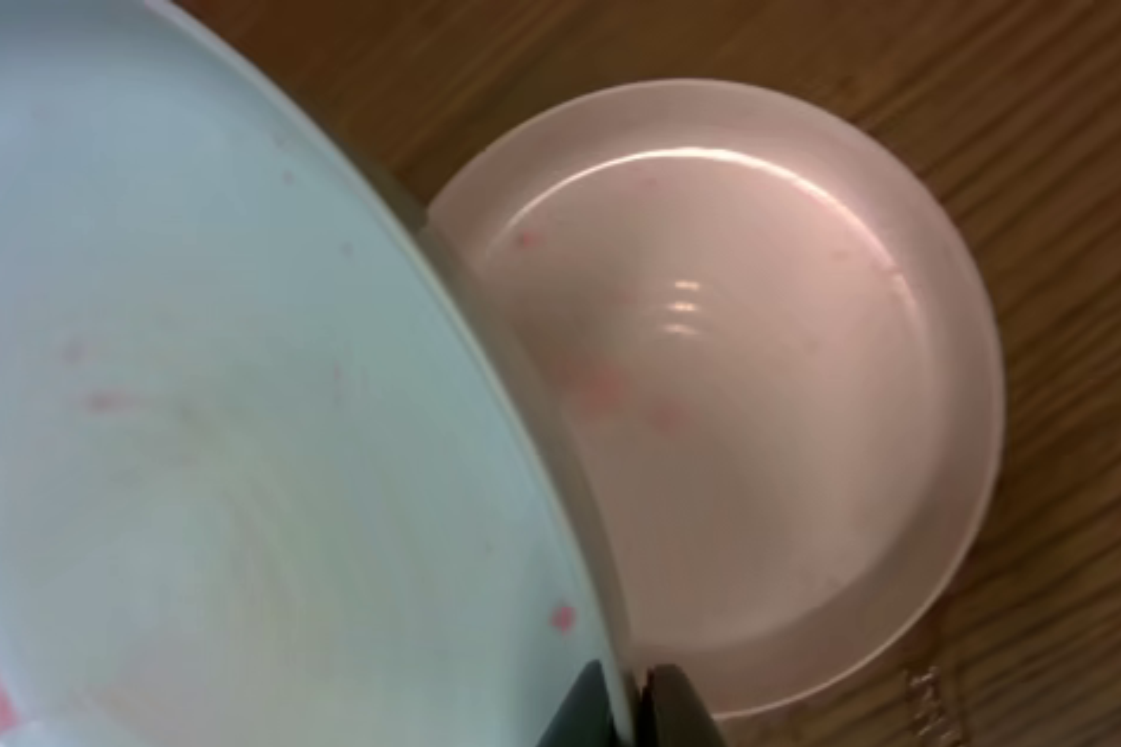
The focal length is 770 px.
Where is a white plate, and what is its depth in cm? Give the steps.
Pixel: (719, 262)
Edge pixels: (628, 87), (888, 641)
Span in pixels = √((888 − 628)² + (641 − 87)²) = 612 px
Real span ≈ 18.0 cm
Depth = focal length × real span ÷ span in pixels = 770 × 18.0 ÷ 612 = 22.6 cm
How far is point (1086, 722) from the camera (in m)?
0.222
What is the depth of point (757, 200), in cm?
22.9
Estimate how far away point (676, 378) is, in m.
0.247
